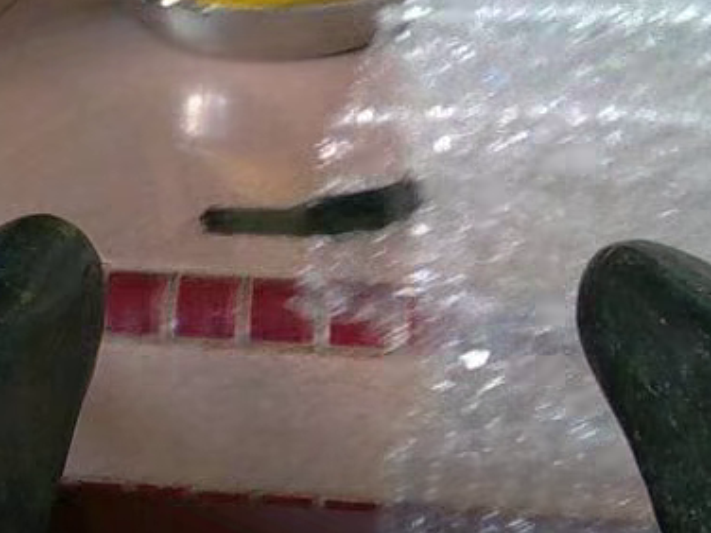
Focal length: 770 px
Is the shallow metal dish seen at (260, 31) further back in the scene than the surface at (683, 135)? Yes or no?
Yes.
